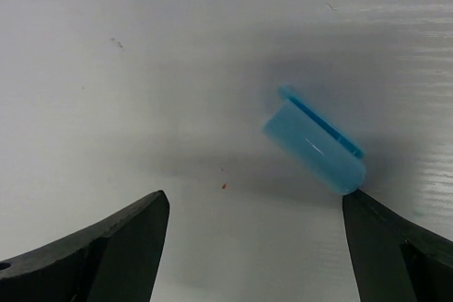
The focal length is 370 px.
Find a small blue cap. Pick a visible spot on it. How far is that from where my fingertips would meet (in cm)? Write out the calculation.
Where the fingertips would meet: pixel (255, 198), depth ~ 14.9 cm
Small blue cap: pixel (297, 127), depth ~ 13.7 cm
Ahead = object depth - fingertip depth = 13.7 - 14.9 = -1.2 cm
Right of the fingertips ~ 1.6 cm
Down from the fingertips ~ -2.8 cm
Distance = sqrt(ahead**2 + right**2 + down**2) = sqrt((-1.2)**2 + 1.6**2 + (-2.8)**2) = 3.4 cm
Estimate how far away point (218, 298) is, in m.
0.195
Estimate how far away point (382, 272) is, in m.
0.101
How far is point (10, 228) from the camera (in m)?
0.217
